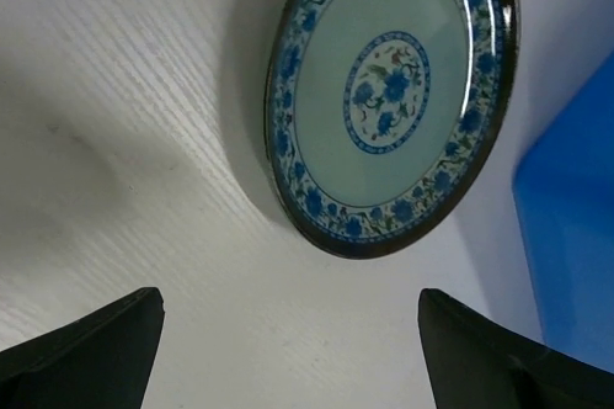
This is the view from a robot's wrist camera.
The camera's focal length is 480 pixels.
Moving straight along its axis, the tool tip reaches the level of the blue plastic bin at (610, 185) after 10.9 centimeters.
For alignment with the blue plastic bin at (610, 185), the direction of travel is right.
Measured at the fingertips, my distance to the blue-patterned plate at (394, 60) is 12.0 centimeters.
